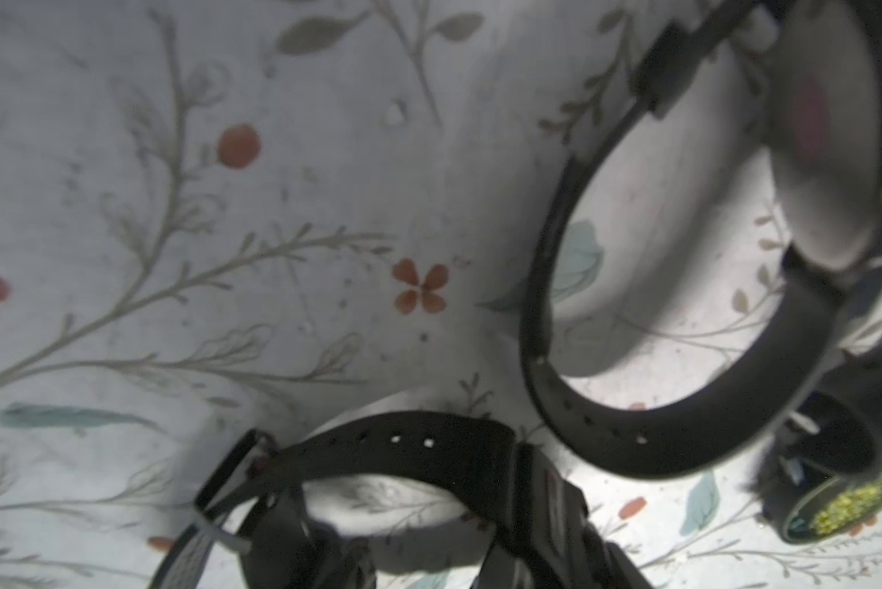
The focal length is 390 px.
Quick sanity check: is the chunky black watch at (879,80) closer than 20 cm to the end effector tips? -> Yes.
